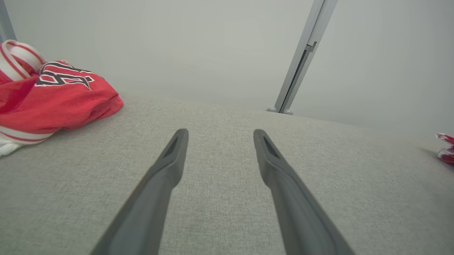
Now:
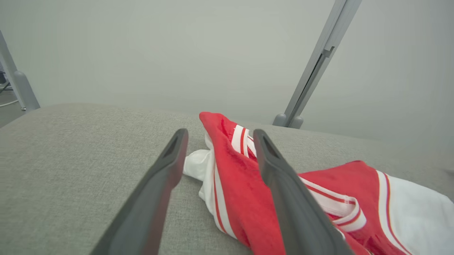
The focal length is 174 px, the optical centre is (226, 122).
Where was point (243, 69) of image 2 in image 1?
[234, 65]
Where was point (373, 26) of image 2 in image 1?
[350, 23]
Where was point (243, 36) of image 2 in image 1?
[233, 34]
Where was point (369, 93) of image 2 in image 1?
[352, 86]
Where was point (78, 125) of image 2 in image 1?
hidden
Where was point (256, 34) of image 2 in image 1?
[244, 32]
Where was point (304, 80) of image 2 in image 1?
[290, 74]
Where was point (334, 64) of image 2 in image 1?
[317, 59]
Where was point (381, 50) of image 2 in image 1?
[359, 44]
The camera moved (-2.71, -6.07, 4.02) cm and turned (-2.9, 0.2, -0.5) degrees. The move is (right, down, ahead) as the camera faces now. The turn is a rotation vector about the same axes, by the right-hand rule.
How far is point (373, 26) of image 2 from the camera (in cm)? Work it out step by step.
Same point in image 1: (350, 23)
Lens distortion: too large to triangulate
Depth by eye ~ 46.9 cm
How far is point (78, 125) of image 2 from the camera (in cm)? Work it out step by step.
Same point in image 1: hidden, so can't triangulate
Depth by eye ~ 26.2 cm
